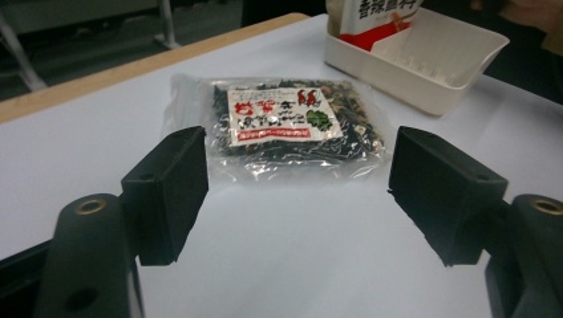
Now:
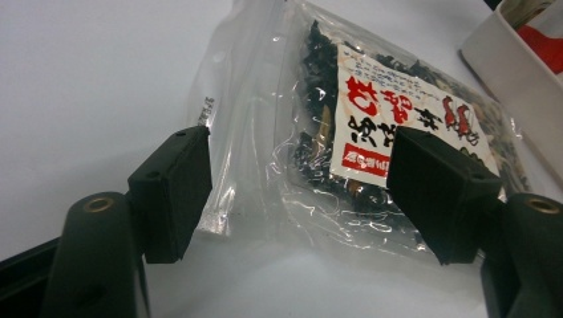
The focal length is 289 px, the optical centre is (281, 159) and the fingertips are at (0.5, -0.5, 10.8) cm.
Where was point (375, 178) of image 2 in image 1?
[257, 140]
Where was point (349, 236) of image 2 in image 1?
[252, 169]
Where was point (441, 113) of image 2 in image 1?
[295, 99]
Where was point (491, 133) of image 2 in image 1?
[333, 97]
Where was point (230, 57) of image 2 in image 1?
[173, 119]
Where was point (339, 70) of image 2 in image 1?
[229, 102]
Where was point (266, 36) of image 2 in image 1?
[188, 102]
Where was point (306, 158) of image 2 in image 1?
[220, 145]
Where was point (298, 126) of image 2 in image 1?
[214, 135]
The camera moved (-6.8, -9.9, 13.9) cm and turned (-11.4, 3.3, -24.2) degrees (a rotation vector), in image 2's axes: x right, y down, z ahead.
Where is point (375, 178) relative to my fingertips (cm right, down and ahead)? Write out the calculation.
Match in image 1: (257, 140)
Lens distortion: small
Corrected for the turn = (257, 140) rotated by (11.4, -3.3, 24.2) degrees = (262, 70)
Shift in x = 262 - 375 = -113 px
Pixels from centre = 262 - 281 = -19 px
Depth = (focal length * move right - pixels from centre * move ahead) / shift = (289 * (-6.8) - (-19) * 13.9) / (-113) = (-1965.2 - (-264.1)) / (-113) = -1701.1 / (-113) = 15.1 cm
Right of the camera = (x - centre x) * depth / focal length = (375 - 281) * 15.1 / 289 = 4.9 cm
Down from the camera = (y - centre y) * depth / focal length = (178 - 159) * 15.1 / 289 = 1.0 cm
Offset = (right, down, depth) - fingertips = (4.9, 1.0, 15.1) - (0.5, -0.5, 10.8) = (4.4, 1.5, 4.3) cm
Is that point where the fingertips would close? no
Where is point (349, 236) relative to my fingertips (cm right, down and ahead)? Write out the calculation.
Match in image 1: (252, 169)
Lens distortion: small
Corrected for the turn = (252, 169) rotated by (11.4, -3.3, 24.2) degrees = (245, 96)
Shift in y = 96 - 236 = -140 px
Pixels from centre = 96 - 159 = -63 px
Depth = (focal length * move down - pixels from centre * move ahead) / shift = (289 * (-9.9) - (-63) * 13.9) / (-140) = (-2861.1 - (-875.7)) / (-140) = -1985.4 / (-140) = 14.2 cm
Right of the camera = (x - centre x) * depth / focal length = (349 - 281) * 14.2 / 289 = 3.3 cm
Down from the camera = (y - centre y) * depth / focal length = (236 - 159) * 14.2 / 289 = 3.8 cm
Offset = (right, down, depth) - fingertips = (3.3, 3.8, 14.2) - (0.5, -0.5, 10.8) = (2.8, 4.3, 3.4) cm
Is that point where the fingertips would close? no
